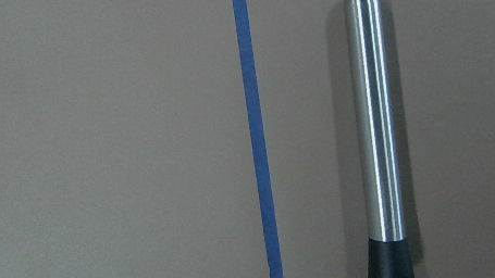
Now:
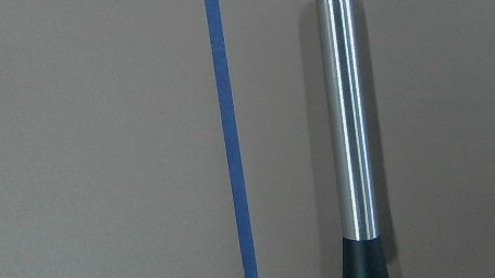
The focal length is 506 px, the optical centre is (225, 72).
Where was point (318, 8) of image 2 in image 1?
[346, 9]
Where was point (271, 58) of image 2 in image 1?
[298, 58]
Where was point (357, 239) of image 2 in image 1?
[383, 240]
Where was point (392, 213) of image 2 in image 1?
[418, 215]
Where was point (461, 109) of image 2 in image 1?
[490, 111]
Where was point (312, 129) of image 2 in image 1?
[339, 130]
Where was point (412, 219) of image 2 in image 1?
[439, 222]
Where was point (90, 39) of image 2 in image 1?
[120, 39]
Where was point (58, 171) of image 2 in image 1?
[87, 167]
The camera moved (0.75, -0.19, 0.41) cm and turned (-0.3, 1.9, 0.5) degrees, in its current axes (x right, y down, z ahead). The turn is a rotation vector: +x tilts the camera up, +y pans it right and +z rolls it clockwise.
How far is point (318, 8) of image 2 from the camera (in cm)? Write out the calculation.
Same point in image 1: (346, 9)
Lens distortion: small
With the camera's turn undone = (346, 9) rotated by (0.3, -1.9, -0.5) degrees = (328, 6)
Shift in x = 328 − 318 = 10 px
Pixels from centre = 328 − 225 = 103 px
Depth = (focal length × move right − pixels from centre × move ahead) / shift = (506 × 0.75 − 103 × 0.41) / 10 = (379.5 − 42.23) / 10 = 337.27 / 10 = 33.7 cm
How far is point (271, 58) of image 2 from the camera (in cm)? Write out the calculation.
Same point in image 1: (298, 58)
Lens distortion: small
With the camera's turn undone = (298, 58) rotated by (0.3, -1.9, -0.5) degrees = (281, 55)
Shift in x = 281 − 271 = 10 px
Pixels from centre = 281 − 225 = 56 px
Depth = (focal length × move right − pixels from centre × move ahead) / shift = (506 × 0.75 − 56 × 0.41) / 10 = (379.5 − 22.96) / 10 = 356.54 / 10 = 35.7 cm
